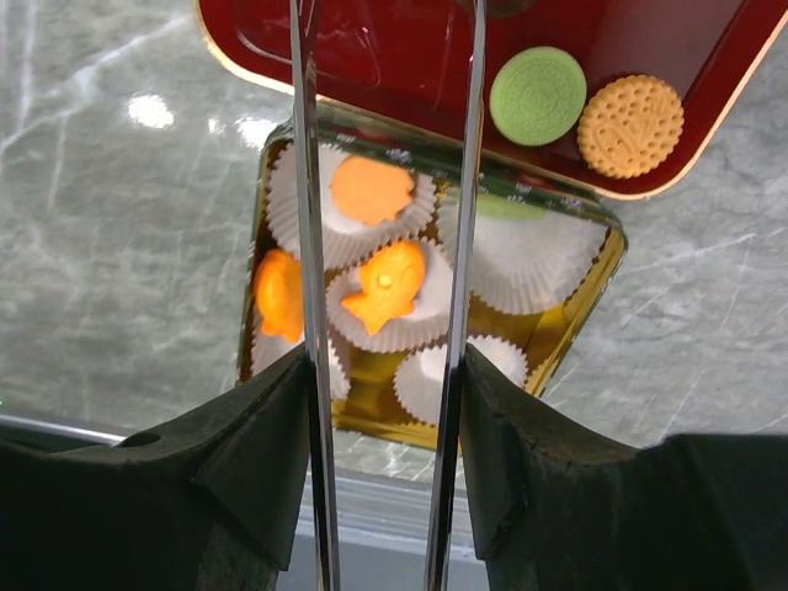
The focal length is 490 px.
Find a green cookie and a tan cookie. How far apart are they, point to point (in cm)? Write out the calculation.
Green cookie: pixel (538, 95), depth ≈ 22.6 cm
Tan cookie: pixel (629, 126), depth ≈ 22.9 cm
Offset across the image ≈ 4.6 cm
Depth offset = 22.9 - 22.6 = 0.3 cm
Total distance = sqrt(offset across the image^2 + depth offset^2) = sqrt(4.6^2 + 0.3^2) = 4.6 cm
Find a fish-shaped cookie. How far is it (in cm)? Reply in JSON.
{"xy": [387, 286], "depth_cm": 27.1}
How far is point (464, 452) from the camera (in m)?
0.12
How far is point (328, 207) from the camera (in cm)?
25.7
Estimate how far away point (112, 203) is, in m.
0.28
